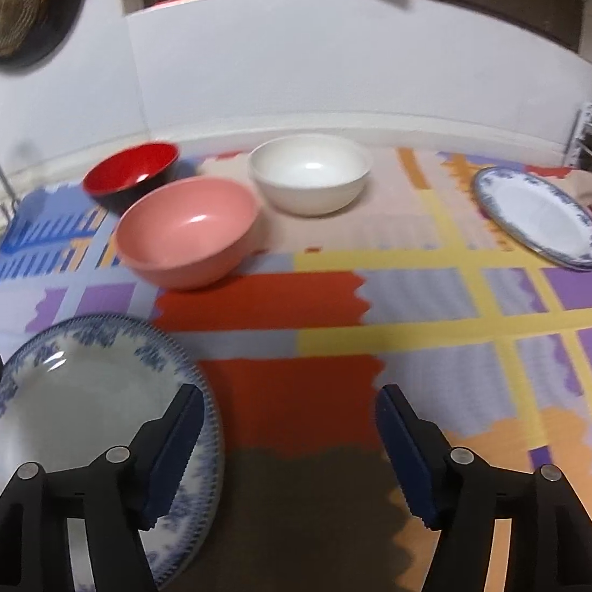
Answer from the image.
Operator: Estimate the true distance between the worktop near column 317, row 479 and the patterned mat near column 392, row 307. Report lengths in centimetres. A rough figure will do. Digits only.
Robot: 15
Operator: How far away from the viewer does the white bowl near column 311, row 175 sit, in centimetres? A rough figure will do. Digits only.
Robot: 37
Operator: What would you say the width of the white bowl near column 311, row 175 is, in centimetres? A rough figure will do. Digits only.
Robot: 12
Operator: What is the true 3D distance from the red bowl near column 131, row 169 to the small blue-rimmed plate near column 537, row 215, in centimetres? A rough figure will do. Digits only.
Robot: 53
Operator: The worktop and the red bowl near column 131, row 169: which one is nearer to the camera?
Robot: worktop
